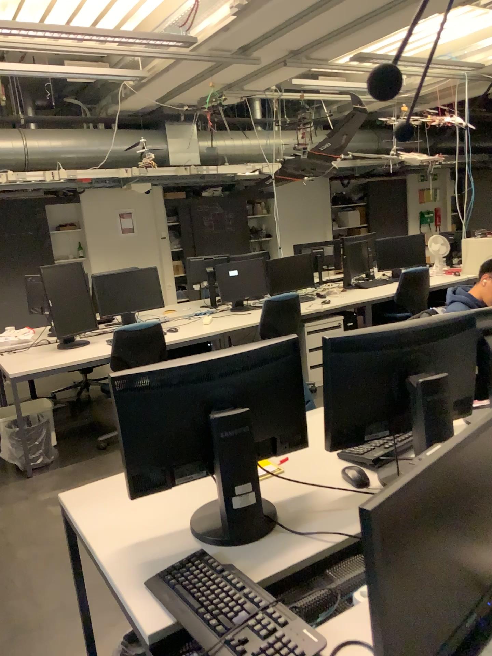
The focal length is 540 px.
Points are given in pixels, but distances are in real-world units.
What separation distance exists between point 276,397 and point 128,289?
3198mm

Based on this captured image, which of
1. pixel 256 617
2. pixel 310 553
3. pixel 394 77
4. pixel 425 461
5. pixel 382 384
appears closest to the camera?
pixel 394 77

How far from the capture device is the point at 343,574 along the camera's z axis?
4.45ft

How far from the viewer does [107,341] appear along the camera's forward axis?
409 centimetres

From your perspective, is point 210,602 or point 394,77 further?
point 210,602

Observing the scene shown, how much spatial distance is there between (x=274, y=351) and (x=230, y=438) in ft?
0.96

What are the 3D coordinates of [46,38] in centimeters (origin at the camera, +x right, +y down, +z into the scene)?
(-122, -174, 336)

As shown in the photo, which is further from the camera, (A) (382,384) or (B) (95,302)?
(B) (95,302)

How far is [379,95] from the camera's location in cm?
80

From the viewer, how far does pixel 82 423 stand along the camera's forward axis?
4258 mm

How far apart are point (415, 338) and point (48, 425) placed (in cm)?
296

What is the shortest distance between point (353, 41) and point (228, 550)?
156 inches

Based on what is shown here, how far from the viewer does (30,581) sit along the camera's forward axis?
251 centimetres

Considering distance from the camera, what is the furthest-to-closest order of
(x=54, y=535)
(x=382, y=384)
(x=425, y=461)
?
(x=54, y=535) > (x=382, y=384) > (x=425, y=461)

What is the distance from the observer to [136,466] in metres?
1.46

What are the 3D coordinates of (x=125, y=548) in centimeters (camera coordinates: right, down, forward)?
(-31, 60, 144)

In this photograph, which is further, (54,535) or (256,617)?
(54,535)

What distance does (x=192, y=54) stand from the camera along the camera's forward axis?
13.8 ft

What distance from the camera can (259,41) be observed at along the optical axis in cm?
388

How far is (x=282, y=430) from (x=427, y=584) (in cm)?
71

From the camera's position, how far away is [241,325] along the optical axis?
4.64m

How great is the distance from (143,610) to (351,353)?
837 mm

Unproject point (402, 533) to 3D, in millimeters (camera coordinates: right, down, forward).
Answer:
(253, 341, 875)
